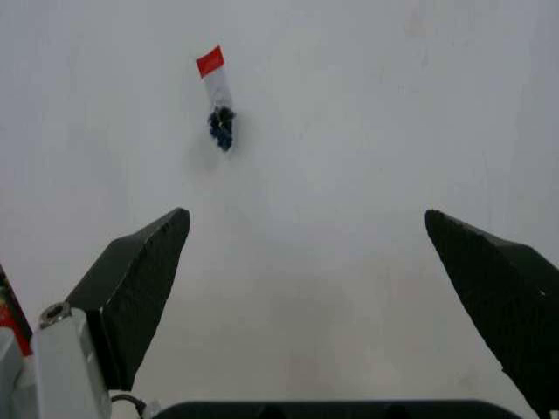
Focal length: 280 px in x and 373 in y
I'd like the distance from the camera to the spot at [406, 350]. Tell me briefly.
About 0.538 metres.

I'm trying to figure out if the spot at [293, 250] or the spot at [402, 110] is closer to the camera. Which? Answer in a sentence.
The spot at [402, 110] is closer.

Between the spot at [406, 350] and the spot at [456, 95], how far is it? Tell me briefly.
Approximately 0.350 metres.

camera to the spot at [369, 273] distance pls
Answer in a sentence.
I'd say 0.520 metres.

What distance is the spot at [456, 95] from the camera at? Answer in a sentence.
The camera is 0.418 metres from the spot at [456, 95].

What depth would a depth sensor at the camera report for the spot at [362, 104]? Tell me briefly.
Around 0.454 metres.

